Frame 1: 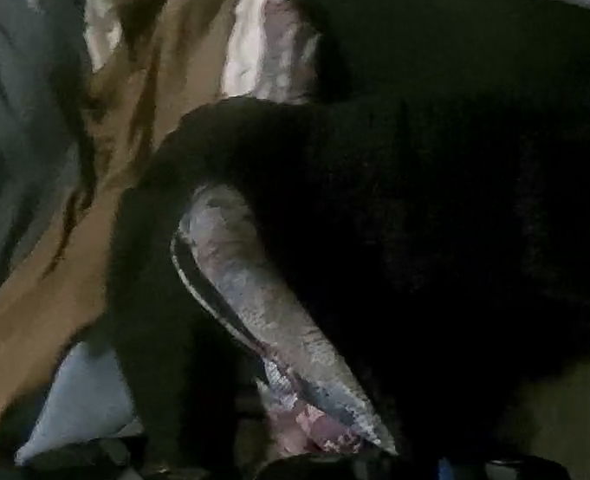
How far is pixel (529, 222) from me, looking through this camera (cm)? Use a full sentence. Relative to the camera, pixel (529, 222) sits at a depth of 15.9 centimetres.
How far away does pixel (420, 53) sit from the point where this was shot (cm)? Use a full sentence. Pixel (420, 53) sits 25.1 centimetres from the camera.
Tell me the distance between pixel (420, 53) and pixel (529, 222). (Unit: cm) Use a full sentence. The Euclidean distance from pixel (420, 53) to pixel (529, 222) measures 11.7 centimetres.
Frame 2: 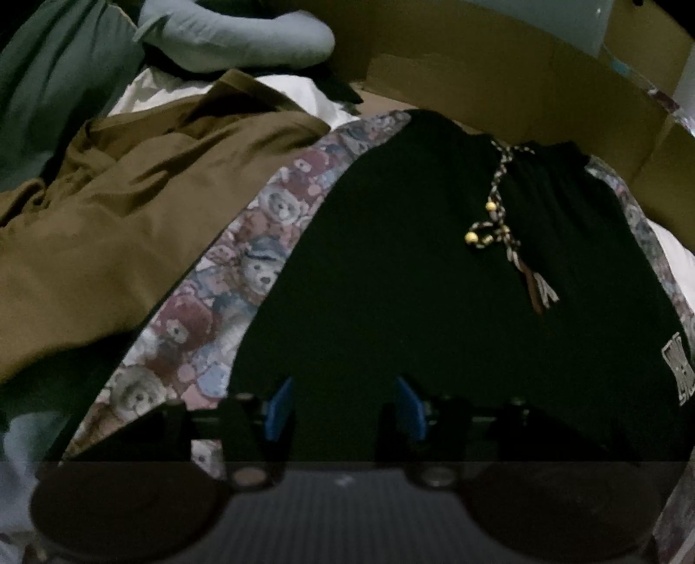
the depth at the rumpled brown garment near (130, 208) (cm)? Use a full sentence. Along the camera's viewing axis, the rumpled brown garment near (130, 208) is 22.4 centimetres out.
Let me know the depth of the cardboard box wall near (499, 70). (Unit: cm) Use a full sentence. Measured from the camera, the cardboard box wall near (499, 70) is 34.0 centimetres away.
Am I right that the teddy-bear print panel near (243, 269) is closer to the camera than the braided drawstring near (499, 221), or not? yes
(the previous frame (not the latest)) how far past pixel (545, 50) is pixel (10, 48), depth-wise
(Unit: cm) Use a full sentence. Along the optical axis, pixel (10, 48) is offset behind pixel (545, 50) by 48.5 centimetres.
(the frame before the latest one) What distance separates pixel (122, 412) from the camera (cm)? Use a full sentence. Pixel (122, 412) appears at a camera distance of 49.5 centimetres.
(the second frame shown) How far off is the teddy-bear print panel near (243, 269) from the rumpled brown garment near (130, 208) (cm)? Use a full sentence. The real-world distance between the rumpled brown garment near (130, 208) and the teddy-bear print panel near (243, 269) is approximately 13.1 centimetres.
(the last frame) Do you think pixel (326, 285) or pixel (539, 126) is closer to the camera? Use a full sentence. Of pixel (326, 285) and pixel (539, 126), the one in front from the camera's view is pixel (326, 285).
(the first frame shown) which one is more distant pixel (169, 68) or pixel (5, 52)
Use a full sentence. Comparing how far pixel (169, 68) and pixel (5, 52) are from the camera, the farther is pixel (5, 52).
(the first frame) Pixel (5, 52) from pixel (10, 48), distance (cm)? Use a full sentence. Going straight from pixel (5, 52) to pixel (10, 48) covers 0.8 centimetres.
